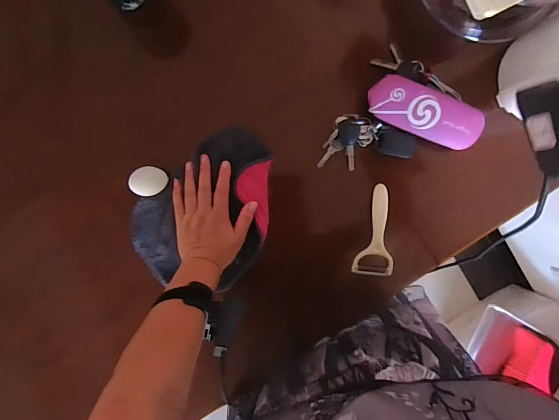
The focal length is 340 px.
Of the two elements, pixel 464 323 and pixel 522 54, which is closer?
pixel 522 54

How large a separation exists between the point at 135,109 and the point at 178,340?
0.383 m

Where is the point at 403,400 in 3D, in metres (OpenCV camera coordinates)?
(0.075, 0.116, 0.209)

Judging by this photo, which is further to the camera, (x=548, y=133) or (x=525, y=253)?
(x=525, y=253)

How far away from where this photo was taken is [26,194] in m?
0.549

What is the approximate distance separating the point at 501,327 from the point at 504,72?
2.890 feet

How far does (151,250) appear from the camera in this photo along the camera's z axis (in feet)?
1.671

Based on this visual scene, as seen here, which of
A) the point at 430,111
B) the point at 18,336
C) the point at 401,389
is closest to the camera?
the point at 401,389

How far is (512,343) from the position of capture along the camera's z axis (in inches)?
41.58

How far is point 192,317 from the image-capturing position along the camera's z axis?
381mm

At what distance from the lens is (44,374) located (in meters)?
0.559

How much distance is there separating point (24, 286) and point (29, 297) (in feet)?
0.100

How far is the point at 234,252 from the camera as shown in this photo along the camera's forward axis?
490 millimetres

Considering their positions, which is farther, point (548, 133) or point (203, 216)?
point (203, 216)

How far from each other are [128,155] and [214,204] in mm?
183

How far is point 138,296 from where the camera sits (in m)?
0.541

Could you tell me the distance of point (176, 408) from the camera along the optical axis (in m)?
0.311

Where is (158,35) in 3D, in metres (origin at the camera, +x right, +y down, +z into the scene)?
(-0.205, -0.295, 0.580)

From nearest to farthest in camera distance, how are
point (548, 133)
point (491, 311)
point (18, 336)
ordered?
1. point (548, 133)
2. point (18, 336)
3. point (491, 311)

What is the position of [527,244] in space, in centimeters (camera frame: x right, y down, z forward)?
(77.2, 10.7, 106.7)

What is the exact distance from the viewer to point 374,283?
58.4cm

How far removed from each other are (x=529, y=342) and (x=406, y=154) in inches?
35.53

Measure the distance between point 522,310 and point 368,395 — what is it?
119.0 cm
